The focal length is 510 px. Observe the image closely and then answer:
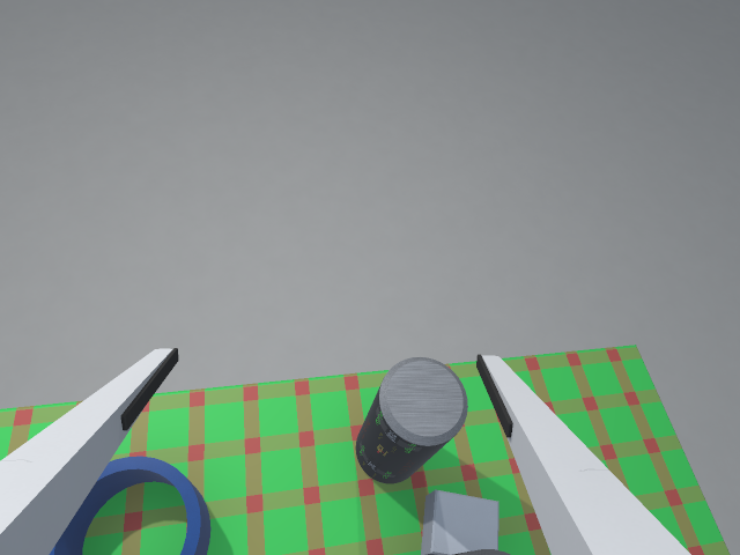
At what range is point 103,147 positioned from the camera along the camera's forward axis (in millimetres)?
1463

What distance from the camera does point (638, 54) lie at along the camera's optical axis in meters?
2.088

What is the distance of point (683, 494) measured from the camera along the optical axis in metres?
0.420

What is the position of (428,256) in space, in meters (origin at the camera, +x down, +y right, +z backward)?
(-0.060, 0.164, -1.417)

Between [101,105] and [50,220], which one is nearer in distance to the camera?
[50,220]

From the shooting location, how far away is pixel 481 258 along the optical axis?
143.8 cm

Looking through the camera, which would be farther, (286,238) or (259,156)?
(259,156)

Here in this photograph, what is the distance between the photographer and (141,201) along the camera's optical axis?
1.383 metres

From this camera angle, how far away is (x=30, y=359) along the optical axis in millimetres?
1126

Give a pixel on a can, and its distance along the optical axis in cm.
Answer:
(411, 419), 28.5 cm

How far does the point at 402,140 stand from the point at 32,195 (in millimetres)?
1072

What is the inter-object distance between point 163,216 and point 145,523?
1.137 m

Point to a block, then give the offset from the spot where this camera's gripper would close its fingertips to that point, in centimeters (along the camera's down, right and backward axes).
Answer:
(458,524), offset (14.6, 7.5, -18.8)

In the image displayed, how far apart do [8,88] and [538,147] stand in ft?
5.508

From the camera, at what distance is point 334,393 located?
424 mm

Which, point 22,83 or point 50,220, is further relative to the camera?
point 22,83

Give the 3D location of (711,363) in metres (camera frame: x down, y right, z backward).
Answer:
(0.231, 0.918, -1.359)

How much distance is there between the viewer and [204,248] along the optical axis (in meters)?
1.334

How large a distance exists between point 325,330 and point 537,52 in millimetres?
1478
